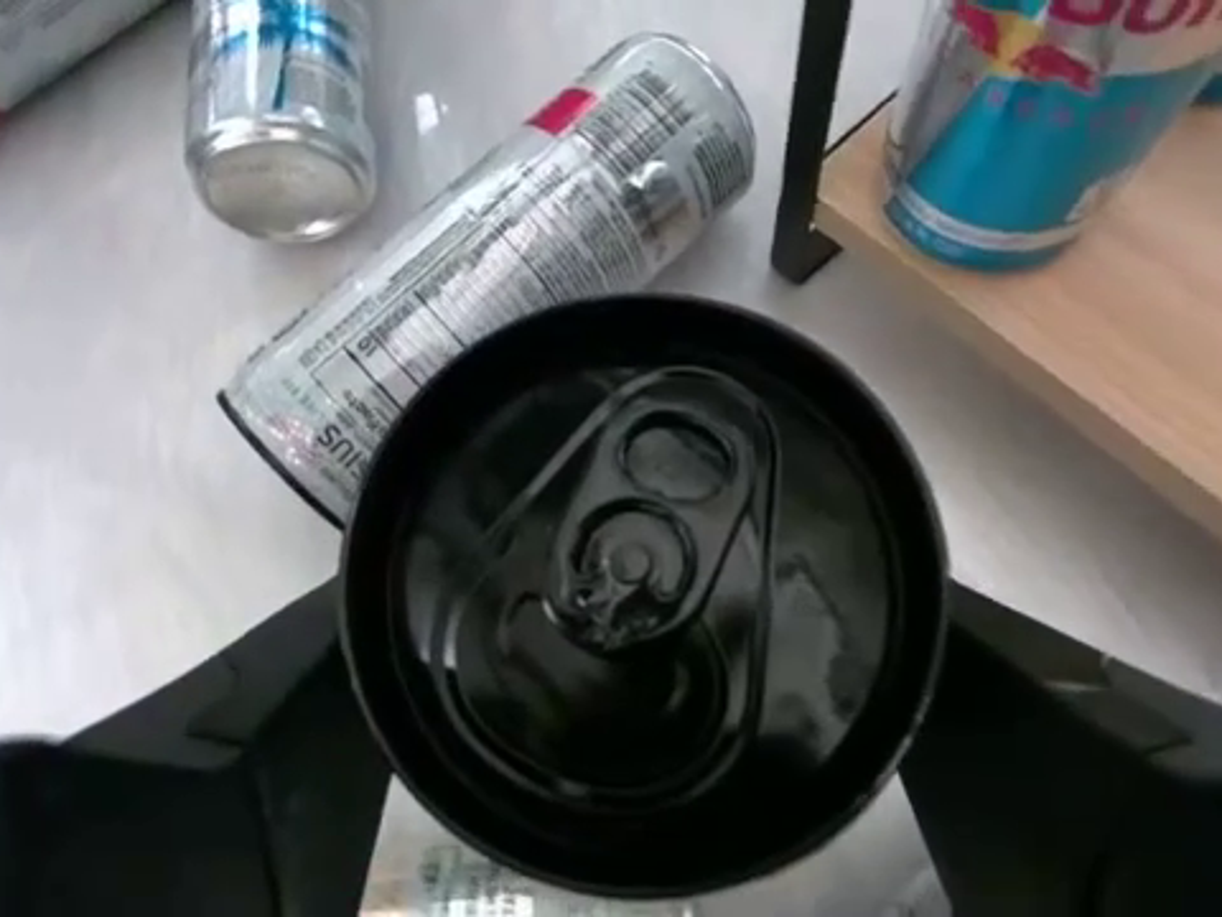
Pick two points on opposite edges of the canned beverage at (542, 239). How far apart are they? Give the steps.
Actual span ≈ 15.4 cm
Opposite edges: (275, 467), (727, 82)
Apparent span = √((727 − 275)² + (467 − 82)²) = 594 px
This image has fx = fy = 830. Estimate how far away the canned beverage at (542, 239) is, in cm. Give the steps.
Depth = focal length × actual span ÷ apparent span = 830 × 15.4 ÷ 594 = 21.5 cm
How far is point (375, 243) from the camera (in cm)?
28.7
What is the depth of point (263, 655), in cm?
7.4
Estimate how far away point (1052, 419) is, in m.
0.234
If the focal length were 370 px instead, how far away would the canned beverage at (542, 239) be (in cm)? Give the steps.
Depth = focal length × actual span ÷ apparent span = 370 × 15.4 ÷ 594 = 9.6 cm
